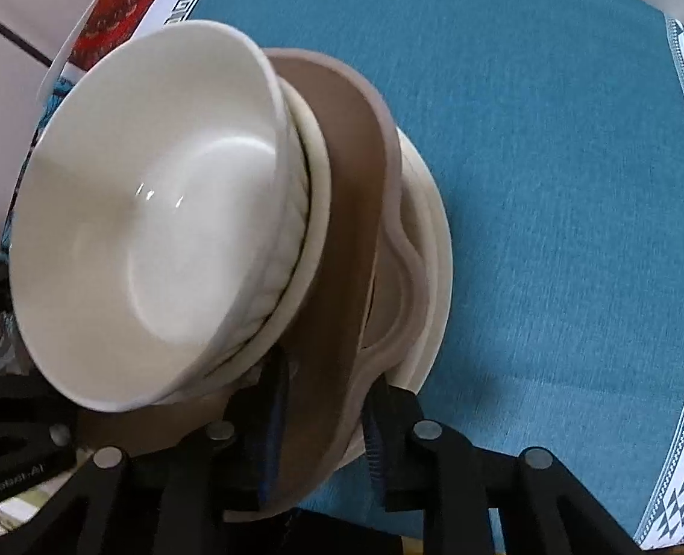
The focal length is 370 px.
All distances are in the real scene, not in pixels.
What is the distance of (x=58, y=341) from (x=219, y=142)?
0.105 metres

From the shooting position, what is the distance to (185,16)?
0.228 meters

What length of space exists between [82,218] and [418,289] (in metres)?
0.139

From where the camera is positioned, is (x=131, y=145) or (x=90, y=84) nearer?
(x=90, y=84)

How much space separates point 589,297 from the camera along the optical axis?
156 millimetres

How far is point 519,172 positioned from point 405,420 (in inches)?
5.59

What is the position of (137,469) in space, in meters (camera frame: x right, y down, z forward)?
(-0.046, 0.045, 0.067)

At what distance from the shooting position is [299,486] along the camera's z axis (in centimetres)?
10.2

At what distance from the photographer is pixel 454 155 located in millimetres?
177

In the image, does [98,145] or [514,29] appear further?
[514,29]

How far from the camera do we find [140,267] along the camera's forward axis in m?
0.146

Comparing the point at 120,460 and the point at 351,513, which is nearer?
the point at 120,460

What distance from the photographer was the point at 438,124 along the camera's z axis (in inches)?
7.09

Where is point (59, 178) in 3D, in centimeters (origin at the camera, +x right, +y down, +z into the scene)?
(-12.0, -4.1, 11.9)

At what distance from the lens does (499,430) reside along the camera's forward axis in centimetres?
16.0

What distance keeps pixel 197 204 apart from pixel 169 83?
2.07 inches

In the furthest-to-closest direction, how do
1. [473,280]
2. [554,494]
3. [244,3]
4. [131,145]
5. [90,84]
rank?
1. [244,3]
2. [473,280]
3. [131,145]
4. [90,84]
5. [554,494]

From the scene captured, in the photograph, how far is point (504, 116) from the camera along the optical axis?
6.82 inches

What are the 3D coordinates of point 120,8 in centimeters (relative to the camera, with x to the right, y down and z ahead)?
(-20.6, -25.4, 23.1)

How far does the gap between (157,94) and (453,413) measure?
19.4 cm

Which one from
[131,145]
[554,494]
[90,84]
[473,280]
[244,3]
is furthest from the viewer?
[244,3]

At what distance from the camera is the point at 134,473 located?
0.066 m

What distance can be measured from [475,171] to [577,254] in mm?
68
